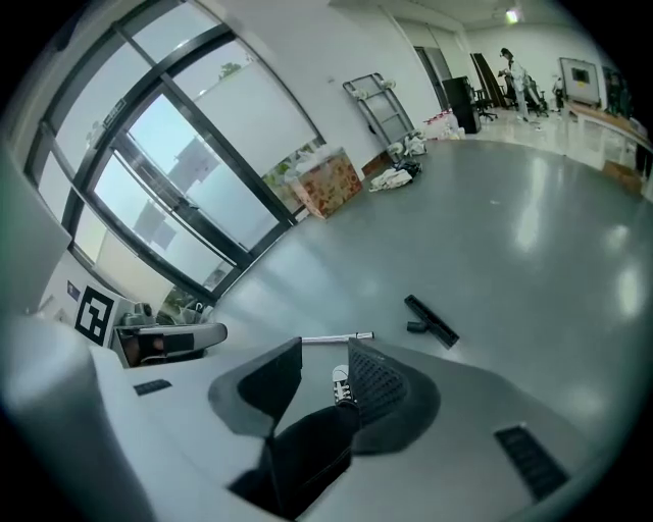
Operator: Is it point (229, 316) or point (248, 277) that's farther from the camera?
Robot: point (248, 277)
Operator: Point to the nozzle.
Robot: (431, 321)
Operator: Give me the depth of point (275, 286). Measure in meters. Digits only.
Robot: 1.3
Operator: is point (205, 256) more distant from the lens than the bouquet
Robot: Not found.
